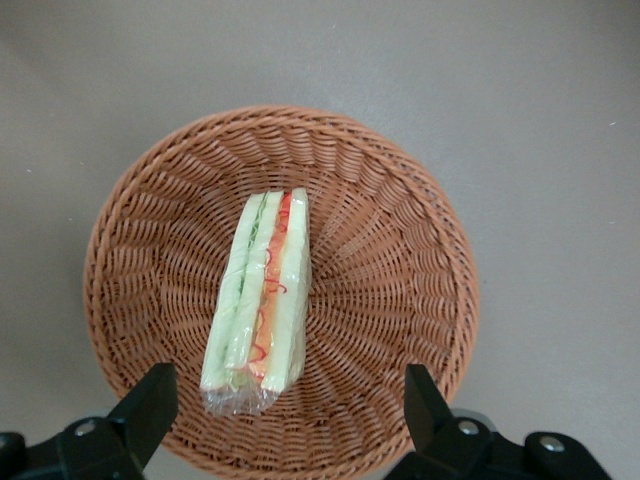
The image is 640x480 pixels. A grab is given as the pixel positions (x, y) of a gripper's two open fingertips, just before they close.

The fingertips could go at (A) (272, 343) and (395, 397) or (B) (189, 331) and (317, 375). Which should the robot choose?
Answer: B

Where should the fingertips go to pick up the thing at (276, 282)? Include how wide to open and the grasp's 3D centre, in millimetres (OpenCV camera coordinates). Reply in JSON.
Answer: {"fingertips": [[198, 342], [311, 341]], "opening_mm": 70, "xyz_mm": [-42, 59, 236]}

